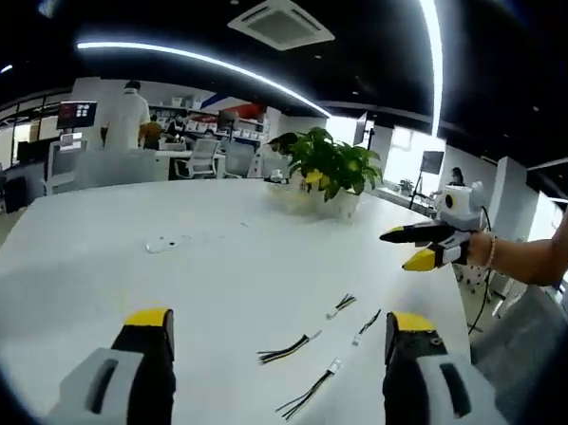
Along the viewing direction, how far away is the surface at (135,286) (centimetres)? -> 22.0 centimetres
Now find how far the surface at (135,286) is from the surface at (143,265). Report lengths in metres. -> 0.059 metres
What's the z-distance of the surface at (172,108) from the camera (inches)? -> 169.1 inches
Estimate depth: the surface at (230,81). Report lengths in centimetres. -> 453.6 centimetres
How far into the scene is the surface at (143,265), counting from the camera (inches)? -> 10.7 inches
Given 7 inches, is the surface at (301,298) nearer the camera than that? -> no
